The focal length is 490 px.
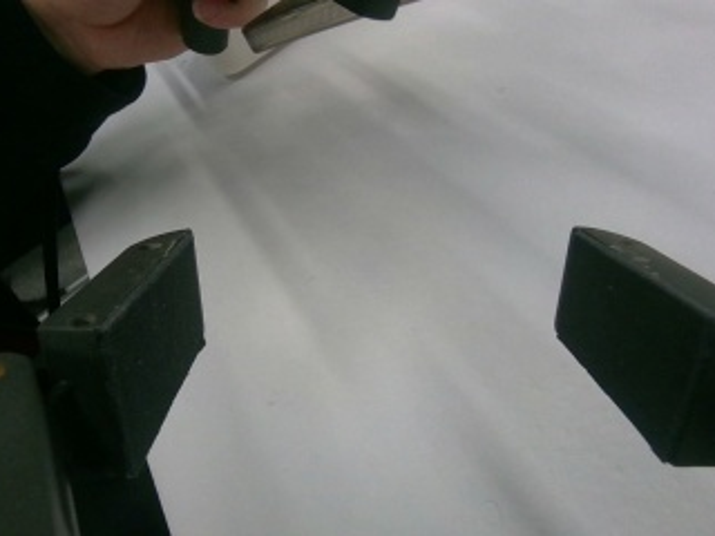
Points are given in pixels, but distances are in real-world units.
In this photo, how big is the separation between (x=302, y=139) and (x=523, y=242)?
154 millimetres

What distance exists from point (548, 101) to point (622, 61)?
4.2 cm

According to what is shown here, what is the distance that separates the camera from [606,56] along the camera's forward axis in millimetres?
254

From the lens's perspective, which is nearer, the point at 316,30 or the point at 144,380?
the point at 144,380

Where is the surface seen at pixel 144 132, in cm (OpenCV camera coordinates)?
(-16.4, -10.4, 36.7)

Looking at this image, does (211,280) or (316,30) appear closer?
(316,30)

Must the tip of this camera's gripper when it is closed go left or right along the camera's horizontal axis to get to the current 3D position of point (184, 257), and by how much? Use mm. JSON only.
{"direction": "left", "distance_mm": 41}

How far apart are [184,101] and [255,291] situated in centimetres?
21.2

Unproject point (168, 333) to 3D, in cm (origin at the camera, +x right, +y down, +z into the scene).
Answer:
(-3.5, 1.2, 8.8)

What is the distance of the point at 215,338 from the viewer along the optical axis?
23.1 cm

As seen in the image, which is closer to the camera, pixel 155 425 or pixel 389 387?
pixel 155 425

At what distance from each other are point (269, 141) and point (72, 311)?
0.820 ft

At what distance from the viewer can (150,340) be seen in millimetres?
82

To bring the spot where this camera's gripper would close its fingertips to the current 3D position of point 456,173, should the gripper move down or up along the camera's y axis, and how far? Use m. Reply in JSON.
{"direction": "up", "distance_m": 0.053}

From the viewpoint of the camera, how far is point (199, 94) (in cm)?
37.0

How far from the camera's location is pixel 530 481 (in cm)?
15.6

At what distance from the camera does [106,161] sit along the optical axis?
36.2 cm

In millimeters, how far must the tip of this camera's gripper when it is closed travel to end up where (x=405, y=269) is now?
108

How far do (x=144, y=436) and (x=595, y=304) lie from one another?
0.077 metres

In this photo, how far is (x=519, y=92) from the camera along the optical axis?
10.25 inches

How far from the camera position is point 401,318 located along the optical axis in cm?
20.6

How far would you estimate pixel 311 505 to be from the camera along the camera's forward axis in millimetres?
173

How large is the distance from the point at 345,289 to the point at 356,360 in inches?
1.45

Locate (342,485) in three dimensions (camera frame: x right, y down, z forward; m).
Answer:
(-0.005, 0.078, 0.174)

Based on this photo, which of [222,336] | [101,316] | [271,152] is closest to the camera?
[101,316]

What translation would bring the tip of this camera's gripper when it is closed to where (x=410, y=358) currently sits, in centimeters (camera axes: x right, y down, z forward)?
(1.5, 3.0, 8.1)

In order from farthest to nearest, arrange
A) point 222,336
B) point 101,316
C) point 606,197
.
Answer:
1. point 222,336
2. point 606,197
3. point 101,316
